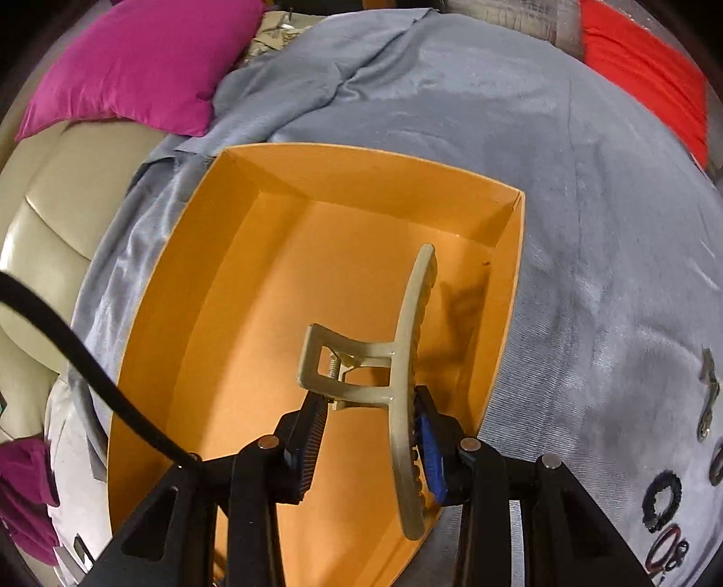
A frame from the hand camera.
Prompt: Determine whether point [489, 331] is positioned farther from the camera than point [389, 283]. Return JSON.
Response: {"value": false}

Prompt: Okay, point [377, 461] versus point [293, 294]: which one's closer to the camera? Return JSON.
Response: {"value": "point [377, 461]"}

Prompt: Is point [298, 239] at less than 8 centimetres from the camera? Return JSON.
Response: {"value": false}

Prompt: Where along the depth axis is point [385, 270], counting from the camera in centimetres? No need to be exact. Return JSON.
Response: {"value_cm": 17}

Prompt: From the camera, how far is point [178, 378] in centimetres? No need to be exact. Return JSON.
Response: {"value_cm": 19}

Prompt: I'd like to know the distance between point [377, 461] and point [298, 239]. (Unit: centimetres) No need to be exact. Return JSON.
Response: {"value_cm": 16}

